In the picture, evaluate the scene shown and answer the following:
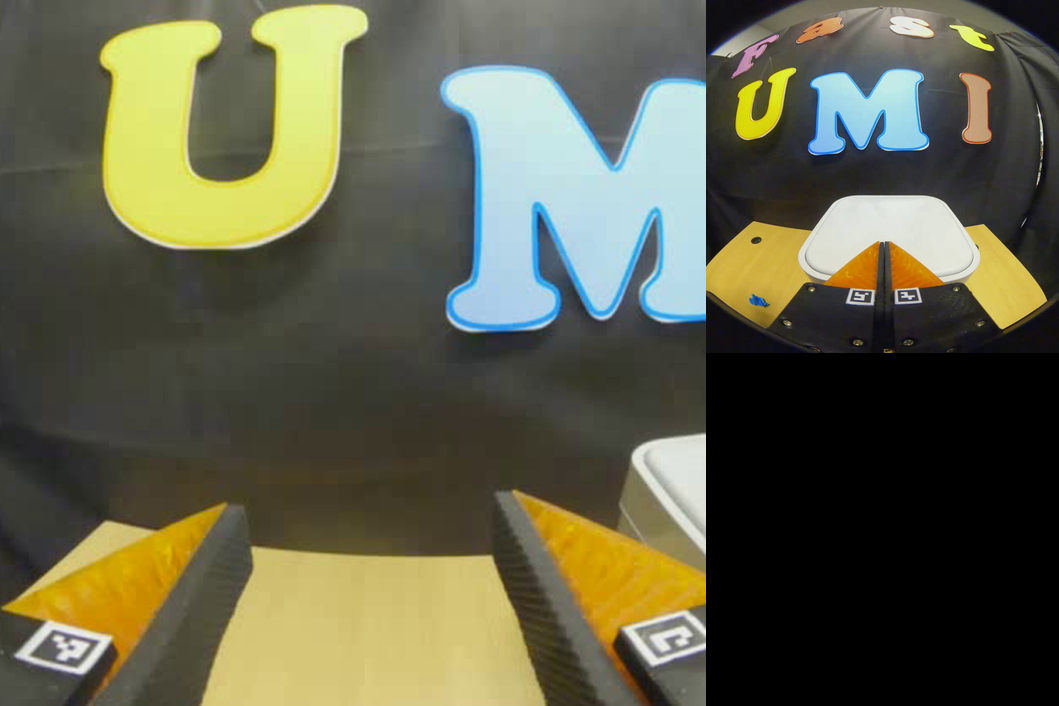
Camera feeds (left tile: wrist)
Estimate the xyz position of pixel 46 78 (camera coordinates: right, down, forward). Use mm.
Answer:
(-435, -406, 550)

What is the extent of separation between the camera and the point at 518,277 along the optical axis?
1.731ft

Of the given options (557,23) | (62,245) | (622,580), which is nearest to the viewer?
(622,580)

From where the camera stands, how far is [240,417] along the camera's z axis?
60.8cm

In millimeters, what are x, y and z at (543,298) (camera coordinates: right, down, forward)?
(200, -60, 529)

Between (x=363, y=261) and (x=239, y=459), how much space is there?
30.6 cm

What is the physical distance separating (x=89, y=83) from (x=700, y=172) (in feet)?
2.516

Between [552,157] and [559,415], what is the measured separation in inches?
12.83

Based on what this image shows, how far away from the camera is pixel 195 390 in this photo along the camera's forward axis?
1.985 feet

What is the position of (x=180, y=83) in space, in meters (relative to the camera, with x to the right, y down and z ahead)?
(-0.212, -0.357, 0.533)

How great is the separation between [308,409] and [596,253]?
14.53 inches

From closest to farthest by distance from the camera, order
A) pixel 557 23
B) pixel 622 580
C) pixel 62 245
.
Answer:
pixel 622 580 → pixel 557 23 → pixel 62 245

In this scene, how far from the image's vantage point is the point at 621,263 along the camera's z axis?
0.508 meters

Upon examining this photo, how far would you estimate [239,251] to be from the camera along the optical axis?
0.562 metres

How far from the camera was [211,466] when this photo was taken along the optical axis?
629 millimetres

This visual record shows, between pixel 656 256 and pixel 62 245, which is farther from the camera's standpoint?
pixel 62 245

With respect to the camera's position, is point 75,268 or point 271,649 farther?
point 75,268

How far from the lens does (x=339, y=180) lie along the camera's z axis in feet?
1.760

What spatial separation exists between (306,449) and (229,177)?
1.212ft

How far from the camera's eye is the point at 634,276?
1.677ft

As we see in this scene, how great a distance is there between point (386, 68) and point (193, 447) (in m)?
0.558

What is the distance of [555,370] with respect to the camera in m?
0.557
